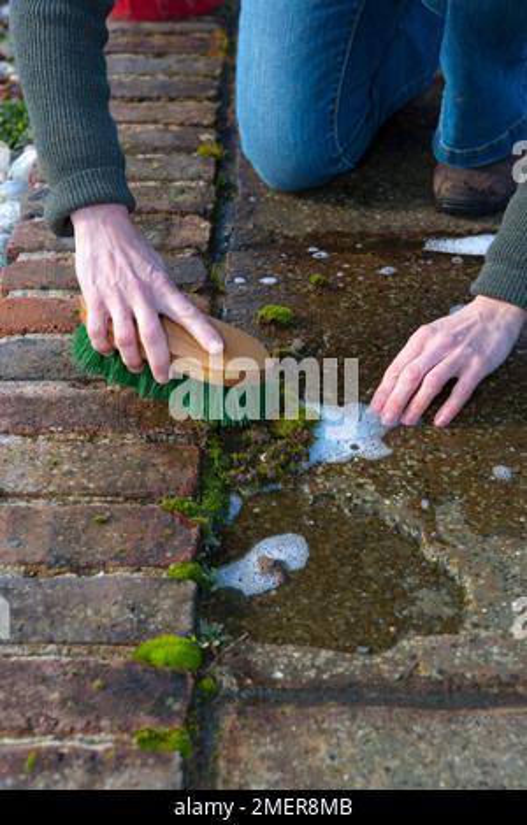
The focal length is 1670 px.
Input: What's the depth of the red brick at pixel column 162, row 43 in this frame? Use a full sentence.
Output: In this image, the depth of the red brick at pixel column 162, row 43 is roughly 254 cm.
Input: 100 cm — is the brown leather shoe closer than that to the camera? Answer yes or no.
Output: no
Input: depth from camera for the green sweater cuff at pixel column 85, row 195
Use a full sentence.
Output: The distance from the camera to the green sweater cuff at pixel column 85, row 195 is 168 cm.
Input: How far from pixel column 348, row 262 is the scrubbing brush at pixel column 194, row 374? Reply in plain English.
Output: Straight-line distance, the scrubbing brush at pixel column 194, row 374 to pixel column 348, row 262: 40 cm.
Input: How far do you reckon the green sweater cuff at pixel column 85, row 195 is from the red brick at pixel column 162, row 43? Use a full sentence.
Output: Taking depth into account, the green sweater cuff at pixel column 85, row 195 and the red brick at pixel column 162, row 43 are 93 cm apart.
